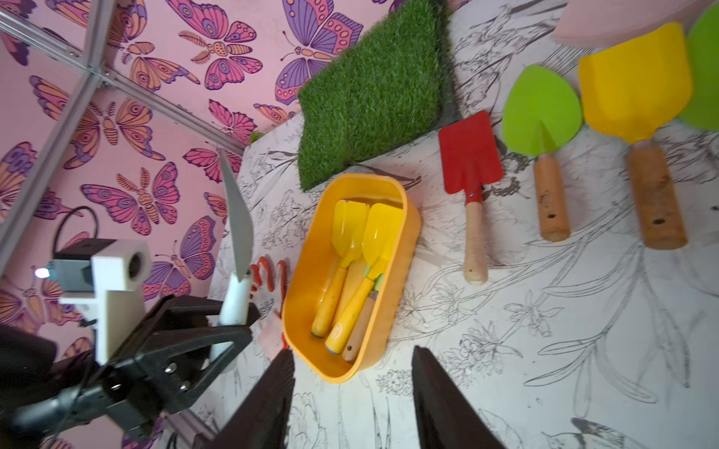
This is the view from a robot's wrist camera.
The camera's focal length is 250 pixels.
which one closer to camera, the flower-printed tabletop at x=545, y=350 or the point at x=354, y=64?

The flower-printed tabletop at x=545, y=350

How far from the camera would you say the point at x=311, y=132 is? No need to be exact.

56 cm

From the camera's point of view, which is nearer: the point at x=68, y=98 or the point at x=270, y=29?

The point at x=270, y=29

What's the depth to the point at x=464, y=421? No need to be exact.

6 cm

